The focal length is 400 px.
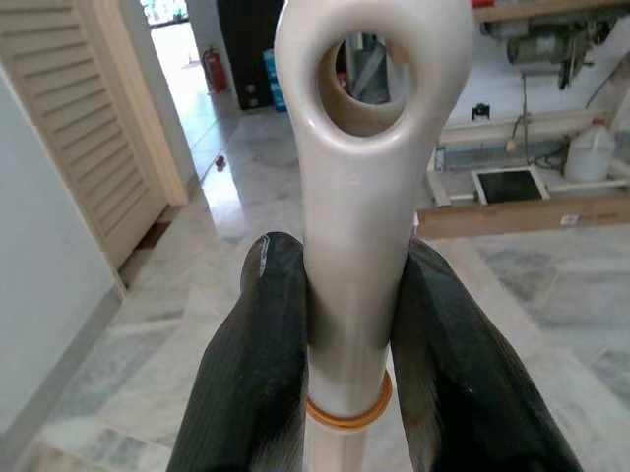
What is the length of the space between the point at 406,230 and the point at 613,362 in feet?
3.639

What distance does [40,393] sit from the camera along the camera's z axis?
978mm

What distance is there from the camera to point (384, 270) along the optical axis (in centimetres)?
7.7

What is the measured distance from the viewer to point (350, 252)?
72 mm

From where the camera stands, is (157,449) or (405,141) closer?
(405,141)

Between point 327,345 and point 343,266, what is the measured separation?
0.023 meters

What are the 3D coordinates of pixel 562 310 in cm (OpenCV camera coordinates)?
(64.5, 20.0, 106.3)

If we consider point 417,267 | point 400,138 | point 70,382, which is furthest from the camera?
point 70,382

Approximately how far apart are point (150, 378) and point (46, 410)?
24.5 centimetres

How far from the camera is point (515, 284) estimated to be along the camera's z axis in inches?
46.14

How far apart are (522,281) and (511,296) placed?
0.079 meters

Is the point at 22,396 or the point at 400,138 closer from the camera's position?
the point at 400,138

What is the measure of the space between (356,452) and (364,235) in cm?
8.8

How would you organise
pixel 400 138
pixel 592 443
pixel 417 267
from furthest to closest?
pixel 592 443 → pixel 417 267 → pixel 400 138

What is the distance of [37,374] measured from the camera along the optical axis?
97.6cm

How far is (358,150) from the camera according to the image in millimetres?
62

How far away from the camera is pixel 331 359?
0.297 ft

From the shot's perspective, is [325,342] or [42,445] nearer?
[325,342]

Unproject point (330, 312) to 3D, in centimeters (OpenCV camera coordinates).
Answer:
(0.2, 1.6, 8.3)

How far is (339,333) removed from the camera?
85 mm

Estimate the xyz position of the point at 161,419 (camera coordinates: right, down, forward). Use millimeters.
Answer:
(-373, 437, 944)

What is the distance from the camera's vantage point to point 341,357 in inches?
3.54

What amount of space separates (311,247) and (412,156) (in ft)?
0.084
